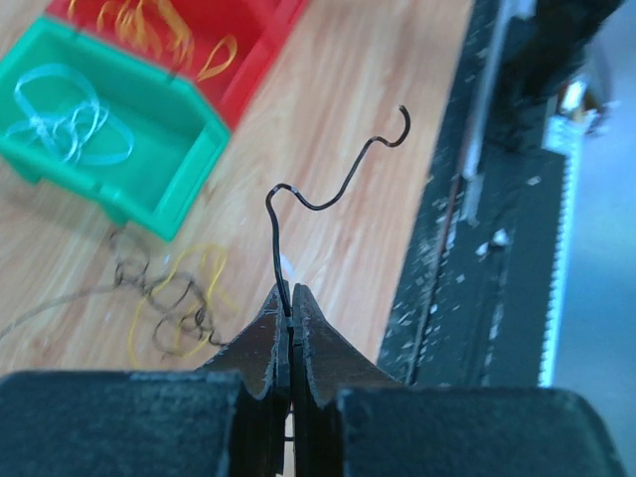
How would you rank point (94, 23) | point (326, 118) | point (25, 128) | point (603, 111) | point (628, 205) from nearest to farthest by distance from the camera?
point (25, 128), point (94, 23), point (326, 118), point (628, 205), point (603, 111)

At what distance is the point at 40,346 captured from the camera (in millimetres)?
341

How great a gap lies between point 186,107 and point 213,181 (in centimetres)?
7.5

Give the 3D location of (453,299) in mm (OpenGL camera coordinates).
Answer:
(132, -60, -428)

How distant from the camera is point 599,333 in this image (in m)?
0.444

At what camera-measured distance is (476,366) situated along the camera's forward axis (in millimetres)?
409

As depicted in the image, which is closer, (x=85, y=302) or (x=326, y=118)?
(x=85, y=302)

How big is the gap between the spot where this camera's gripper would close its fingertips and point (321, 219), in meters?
0.283

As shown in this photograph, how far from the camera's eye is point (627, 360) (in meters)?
0.441

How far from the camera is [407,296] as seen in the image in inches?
16.97

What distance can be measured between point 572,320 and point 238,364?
0.457 metres

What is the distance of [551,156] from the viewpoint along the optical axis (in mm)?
504

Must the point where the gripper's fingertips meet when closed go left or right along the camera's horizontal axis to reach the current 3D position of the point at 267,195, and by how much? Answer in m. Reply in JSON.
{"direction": "left", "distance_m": 0.040}

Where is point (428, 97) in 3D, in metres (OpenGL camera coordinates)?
(0.127, 0.163, -0.504)

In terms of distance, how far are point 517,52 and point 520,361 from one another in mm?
376

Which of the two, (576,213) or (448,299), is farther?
(576,213)

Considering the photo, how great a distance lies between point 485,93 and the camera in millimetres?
520

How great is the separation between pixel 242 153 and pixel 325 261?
13.8 centimetres

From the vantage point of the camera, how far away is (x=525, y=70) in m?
0.496

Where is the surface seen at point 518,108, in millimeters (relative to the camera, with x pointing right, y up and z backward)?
(233, 151, -513)

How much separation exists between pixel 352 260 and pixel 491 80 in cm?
29.3

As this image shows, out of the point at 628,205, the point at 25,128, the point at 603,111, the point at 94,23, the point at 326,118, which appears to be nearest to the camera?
the point at 25,128

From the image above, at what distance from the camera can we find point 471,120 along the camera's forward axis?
507 millimetres

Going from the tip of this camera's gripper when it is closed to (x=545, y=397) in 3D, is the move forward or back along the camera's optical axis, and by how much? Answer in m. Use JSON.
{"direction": "back", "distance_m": 0.114}

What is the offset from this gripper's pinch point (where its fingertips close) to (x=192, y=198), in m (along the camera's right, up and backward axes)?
(-0.102, 0.054, -0.227)

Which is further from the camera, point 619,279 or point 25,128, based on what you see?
point 619,279

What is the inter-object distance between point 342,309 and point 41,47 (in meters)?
0.347
